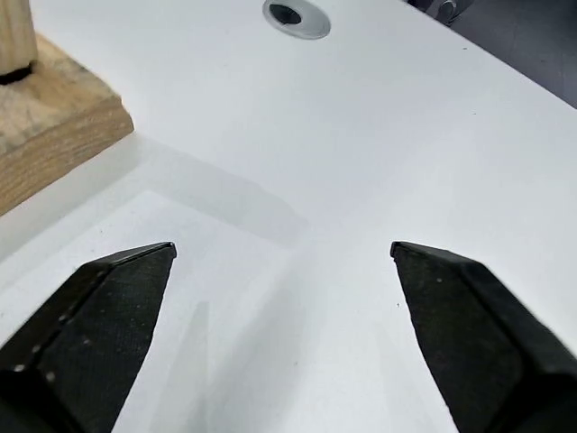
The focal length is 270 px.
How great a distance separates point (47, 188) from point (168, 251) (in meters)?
0.09

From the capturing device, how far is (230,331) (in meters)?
0.13

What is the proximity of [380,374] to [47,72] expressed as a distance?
215mm

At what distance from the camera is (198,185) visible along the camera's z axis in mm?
154

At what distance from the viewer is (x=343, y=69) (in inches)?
8.97

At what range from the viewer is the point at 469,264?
0.218 feet

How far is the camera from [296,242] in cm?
15.4

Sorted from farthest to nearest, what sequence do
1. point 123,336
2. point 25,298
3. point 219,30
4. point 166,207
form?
point 219,30
point 166,207
point 25,298
point 123,336

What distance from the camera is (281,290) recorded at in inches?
5.53

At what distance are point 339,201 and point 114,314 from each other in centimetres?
13.5

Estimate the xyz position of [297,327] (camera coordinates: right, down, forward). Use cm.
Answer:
(0.5, 4.6, 13.4)

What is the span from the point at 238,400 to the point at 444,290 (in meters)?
0.09

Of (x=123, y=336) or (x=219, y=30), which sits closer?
(x=123, y=336)

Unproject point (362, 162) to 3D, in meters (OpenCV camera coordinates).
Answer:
(0.053, -0.049, 0.190)

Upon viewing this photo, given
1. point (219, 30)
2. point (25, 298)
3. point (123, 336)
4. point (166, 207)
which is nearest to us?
point (123, 336)

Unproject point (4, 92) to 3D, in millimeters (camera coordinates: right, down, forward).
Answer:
(-125, -63, 118)

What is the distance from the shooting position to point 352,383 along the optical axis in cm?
12.8

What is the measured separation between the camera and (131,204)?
0.14 m

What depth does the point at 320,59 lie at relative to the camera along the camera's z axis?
226 millimetres

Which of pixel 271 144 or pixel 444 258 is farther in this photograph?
pixel 271 144

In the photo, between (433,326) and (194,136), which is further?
(194,136)

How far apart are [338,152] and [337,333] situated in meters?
0.12

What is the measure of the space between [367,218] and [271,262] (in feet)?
0.22
